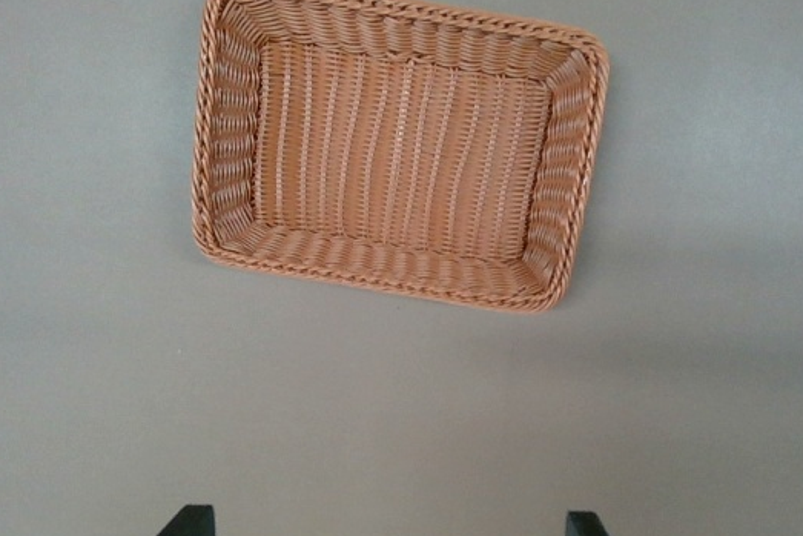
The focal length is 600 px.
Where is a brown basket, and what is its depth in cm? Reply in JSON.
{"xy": [390, 143], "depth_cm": 56.9}
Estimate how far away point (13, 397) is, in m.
0.637
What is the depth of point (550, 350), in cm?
61.5
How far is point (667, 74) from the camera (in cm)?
55.2
